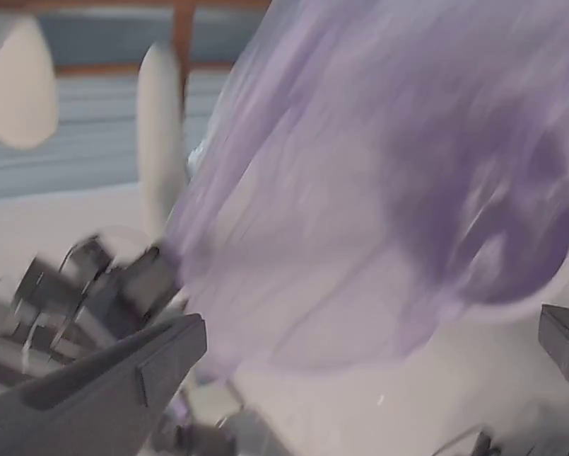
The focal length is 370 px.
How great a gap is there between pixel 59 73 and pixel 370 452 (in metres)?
1.26

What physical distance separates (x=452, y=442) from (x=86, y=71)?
1087mm

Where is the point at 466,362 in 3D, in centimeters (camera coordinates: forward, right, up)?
(64.7, 33.2, -27.2)

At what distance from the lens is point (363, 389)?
1.01 meters

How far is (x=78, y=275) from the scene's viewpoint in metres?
0.34

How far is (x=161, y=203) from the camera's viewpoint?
468 millimetres

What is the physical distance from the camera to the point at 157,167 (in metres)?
0.47

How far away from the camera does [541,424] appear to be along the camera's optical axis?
0.51m

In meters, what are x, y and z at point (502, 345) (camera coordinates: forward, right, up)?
(0.561, 0.358, -0.217)

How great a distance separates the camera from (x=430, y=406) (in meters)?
0.77

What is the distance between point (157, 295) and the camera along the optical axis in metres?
0.30

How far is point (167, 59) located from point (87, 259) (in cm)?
30.2

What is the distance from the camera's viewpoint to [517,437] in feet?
1.84

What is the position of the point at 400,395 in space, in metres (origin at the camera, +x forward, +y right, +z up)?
(0.859, 0.262, -0.417)

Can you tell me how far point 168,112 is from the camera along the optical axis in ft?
1.54

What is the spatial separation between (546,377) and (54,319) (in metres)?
0.66

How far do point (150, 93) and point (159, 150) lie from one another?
0.10 m

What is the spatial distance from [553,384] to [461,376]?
0.20 m
